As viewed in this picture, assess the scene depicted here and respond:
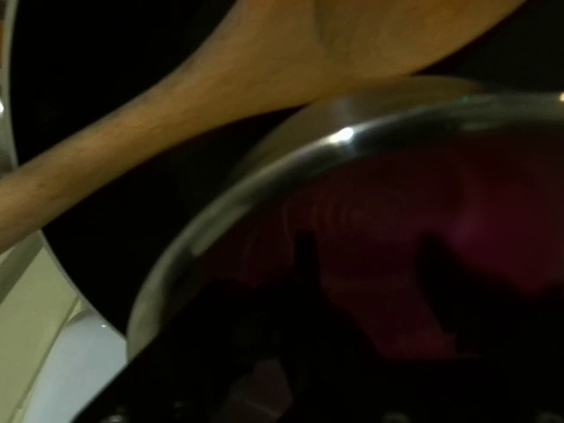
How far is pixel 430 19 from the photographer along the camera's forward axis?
140 mm

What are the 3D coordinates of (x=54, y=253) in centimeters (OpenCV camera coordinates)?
(-8.4, 1.6, 16.1)

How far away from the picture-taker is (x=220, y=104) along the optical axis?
5.16 inches

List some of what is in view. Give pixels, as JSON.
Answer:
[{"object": "pink bowl", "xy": [403, 315]}]

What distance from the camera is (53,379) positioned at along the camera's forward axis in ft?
0.78

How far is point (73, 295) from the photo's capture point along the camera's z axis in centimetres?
38.0

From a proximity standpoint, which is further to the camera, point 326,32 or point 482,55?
point 482,55

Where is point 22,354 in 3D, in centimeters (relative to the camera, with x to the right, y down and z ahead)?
(-19.5, 10.7, 32.5)

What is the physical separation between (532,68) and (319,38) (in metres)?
0.10

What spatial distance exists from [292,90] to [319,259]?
5.8cm

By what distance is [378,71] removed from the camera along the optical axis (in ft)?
0.47

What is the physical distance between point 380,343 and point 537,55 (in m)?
0.13

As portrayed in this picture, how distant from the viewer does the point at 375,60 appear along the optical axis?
141 millimetres

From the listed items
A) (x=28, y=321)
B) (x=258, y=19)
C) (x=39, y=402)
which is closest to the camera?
(x=258, y=19)

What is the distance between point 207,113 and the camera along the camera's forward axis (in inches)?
5.19

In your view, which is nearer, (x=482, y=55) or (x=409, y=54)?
(x=409, y=54)

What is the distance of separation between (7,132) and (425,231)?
139 millimetres

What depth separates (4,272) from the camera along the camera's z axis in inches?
14.90
